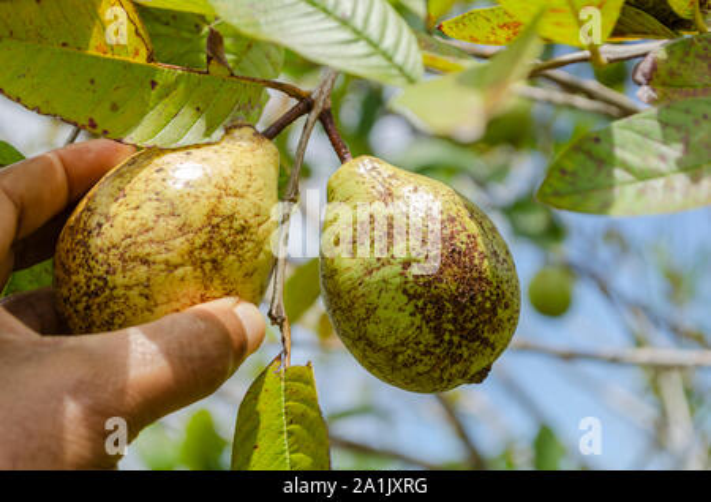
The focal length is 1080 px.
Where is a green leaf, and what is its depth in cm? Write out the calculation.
Position in the image: (470, 92)
Endpoints: (416, 123), (541, 46)
Apparent size = sqrt((541 - 416)^2 + (123 - 46)^2) = 147 px
True size ≈ 4.5 cm
Distance from the camera = focal length * true size / apparent size = 1080 * 4.5 / 147 = 33.1 cm
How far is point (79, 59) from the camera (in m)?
0.450
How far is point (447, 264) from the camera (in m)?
0.446
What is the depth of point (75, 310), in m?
0.446
